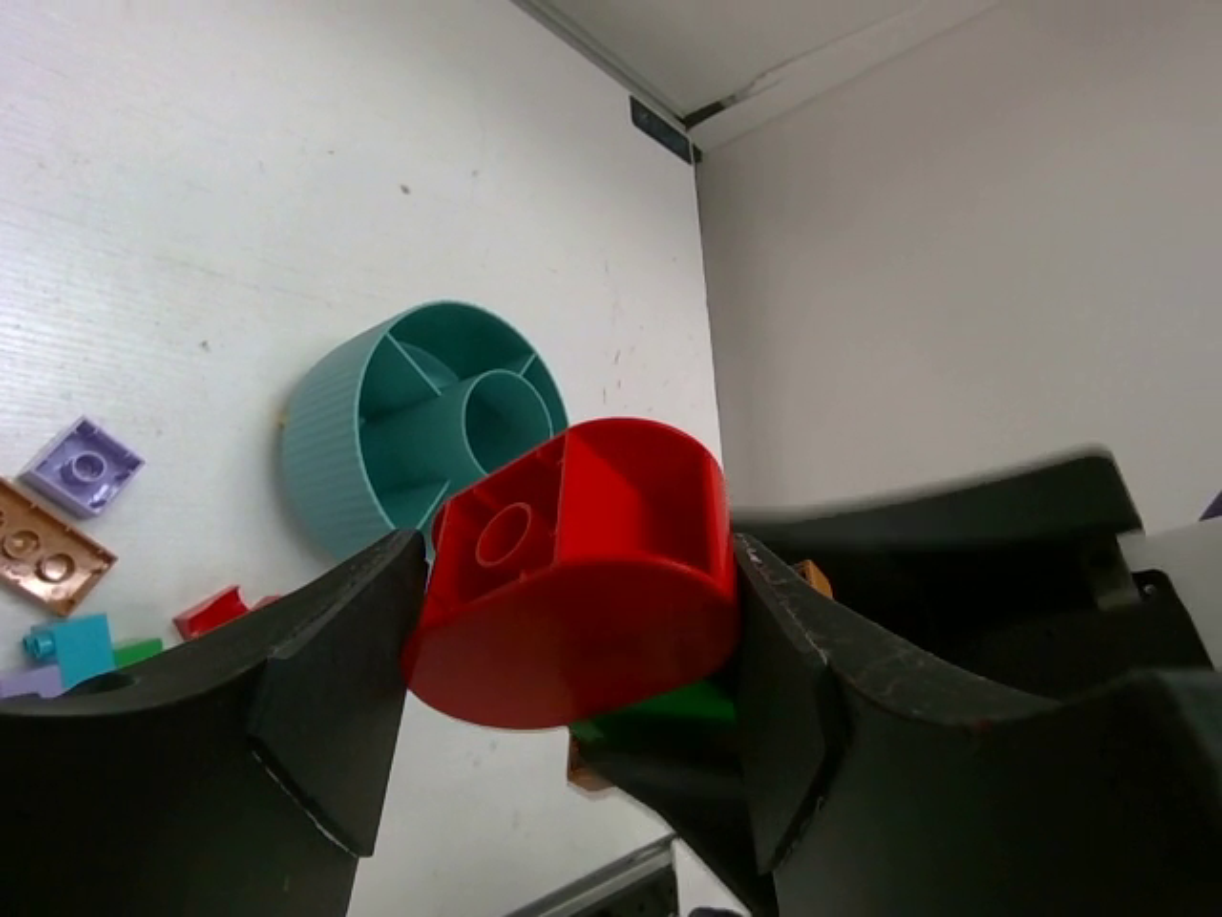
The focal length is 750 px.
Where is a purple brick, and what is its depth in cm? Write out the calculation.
Location: (83, 469)
Opposite edges: (55, 502), (108, 434)
Apparent size = sqrt((108 - 55)**2 + (502 - 434)**2) = 86 px
True size ~ 3.6 cm
Distance = focal length * true size / apparent size = 750 * 3.6 / 86 = 31.4 cm
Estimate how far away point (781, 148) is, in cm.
85.4
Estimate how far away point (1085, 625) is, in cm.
16.7
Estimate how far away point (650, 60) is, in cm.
77.5
